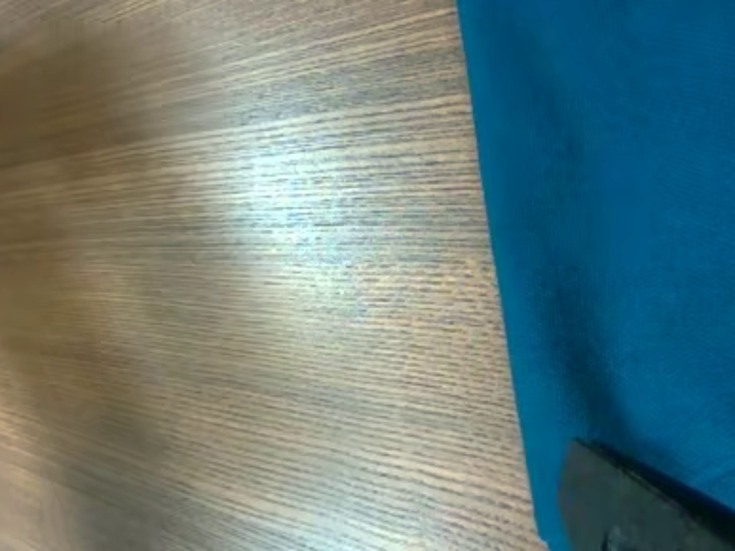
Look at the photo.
How far the fingers are from the navy cloth near (677, 23), in centimetres? Tell me briefly. Answer: The distance from the fingertips to the navy cloth near (677, 23) is 12.4 centimetres.
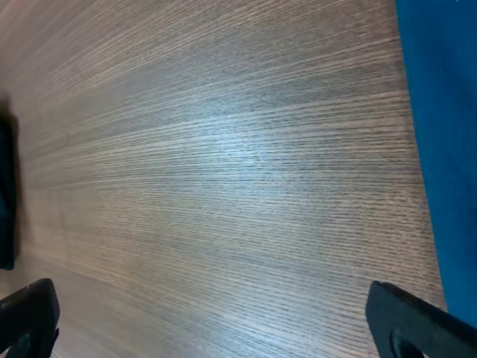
How far the fingers are from the navy cloth near (471, 39), in centimetres? Tell me briefly. Answer: The distance from the fingertips to the navy cloth near (471, 39) is 13.4 centimetres.
